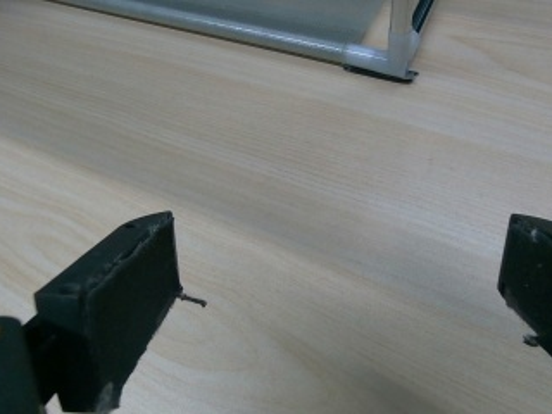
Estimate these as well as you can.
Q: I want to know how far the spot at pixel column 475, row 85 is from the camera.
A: roughly 18.9 cm
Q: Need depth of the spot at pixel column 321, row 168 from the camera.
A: roughly 18.2 cm
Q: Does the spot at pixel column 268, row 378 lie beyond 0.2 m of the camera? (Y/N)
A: N
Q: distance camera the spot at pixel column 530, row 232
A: roughly 7.9 cm
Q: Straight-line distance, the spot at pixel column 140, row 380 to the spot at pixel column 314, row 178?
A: roughly 11.2 cm
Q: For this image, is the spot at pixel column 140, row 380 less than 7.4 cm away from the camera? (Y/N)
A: N
